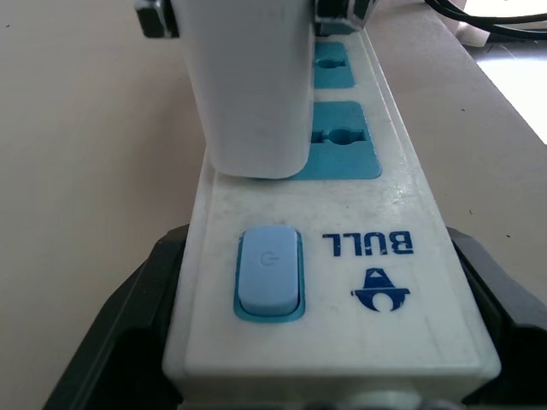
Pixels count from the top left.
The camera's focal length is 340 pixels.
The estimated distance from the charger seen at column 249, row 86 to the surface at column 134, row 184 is 9 cm.
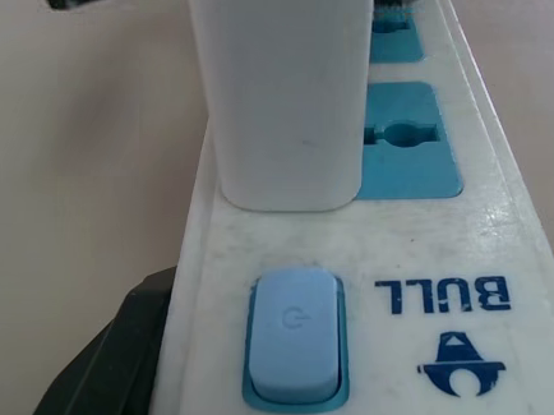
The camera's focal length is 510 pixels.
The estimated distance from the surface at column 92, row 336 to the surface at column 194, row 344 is 5 cm.
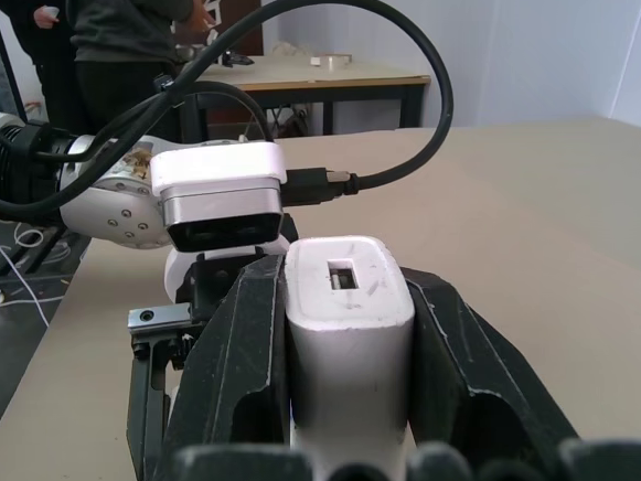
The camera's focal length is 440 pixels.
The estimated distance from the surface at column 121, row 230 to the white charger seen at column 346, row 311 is 21 cm.
